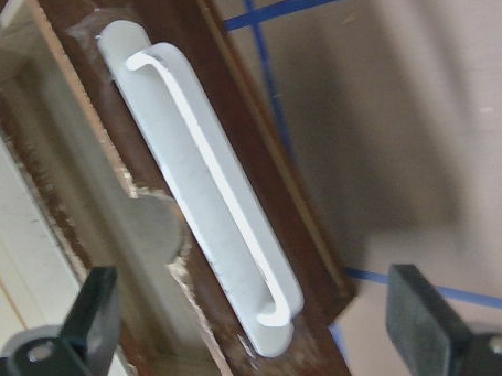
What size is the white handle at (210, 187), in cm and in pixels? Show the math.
Physical size ≈ 20.6 cm
Opposite edges: (127, 21), (289, 344)
Size in the image = √((289 - 127)² + (344 - 21)²) = 361 px
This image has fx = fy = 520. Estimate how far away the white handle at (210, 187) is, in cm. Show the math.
Distance from the camera = focal length × physical size / size in the image = 520 × 20.6 / 361 = 29.7 cm
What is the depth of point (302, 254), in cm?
43.1
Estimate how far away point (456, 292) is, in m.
0.391
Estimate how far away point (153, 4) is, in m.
0.294
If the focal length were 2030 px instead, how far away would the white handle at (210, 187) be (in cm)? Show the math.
Distance from the camera = focal length × physical size / size in the image = 2030 × 20.6 / 361 = 115.8 cm
